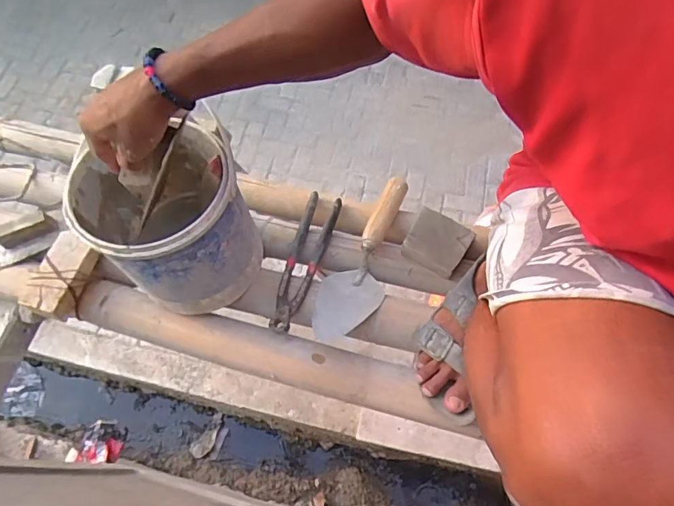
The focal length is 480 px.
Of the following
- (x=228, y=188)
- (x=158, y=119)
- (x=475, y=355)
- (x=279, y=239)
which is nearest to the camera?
(x=475, y=355)

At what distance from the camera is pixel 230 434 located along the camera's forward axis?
2129mm

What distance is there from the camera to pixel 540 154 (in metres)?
0.293

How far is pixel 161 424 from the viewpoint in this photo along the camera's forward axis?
2160mm

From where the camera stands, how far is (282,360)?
62.5 centimetres

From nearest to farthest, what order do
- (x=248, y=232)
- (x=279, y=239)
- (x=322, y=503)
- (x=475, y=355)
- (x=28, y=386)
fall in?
(x=475, y=355) < (x=248, y=232) < (x=279, y=239) < (x=322, y=503) < (x=28, y=386)

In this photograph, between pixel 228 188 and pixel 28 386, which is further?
pixel 28 386

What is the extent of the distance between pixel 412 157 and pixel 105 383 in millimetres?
1787

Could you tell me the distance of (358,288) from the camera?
65.1cm

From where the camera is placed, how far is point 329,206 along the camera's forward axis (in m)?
0.719

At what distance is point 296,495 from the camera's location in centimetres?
200.4

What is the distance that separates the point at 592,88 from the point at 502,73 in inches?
2.07

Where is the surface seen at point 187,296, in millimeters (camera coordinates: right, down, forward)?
(-183, 53, 596)

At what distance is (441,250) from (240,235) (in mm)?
259

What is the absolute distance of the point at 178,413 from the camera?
218.6 cm

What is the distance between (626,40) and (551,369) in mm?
163

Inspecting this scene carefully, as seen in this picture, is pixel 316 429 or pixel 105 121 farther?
pixel 316 429

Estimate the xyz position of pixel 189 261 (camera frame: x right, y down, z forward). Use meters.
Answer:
(-0.162, 0.010, 0.536)

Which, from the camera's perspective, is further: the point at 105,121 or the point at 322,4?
the point at 105,121

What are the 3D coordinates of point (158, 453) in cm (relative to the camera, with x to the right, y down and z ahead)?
(-77.6, 87.3, 210.1)

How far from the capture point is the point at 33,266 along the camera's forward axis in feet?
2.282

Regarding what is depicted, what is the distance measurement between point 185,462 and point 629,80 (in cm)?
226.1

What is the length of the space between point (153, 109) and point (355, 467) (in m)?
1.976
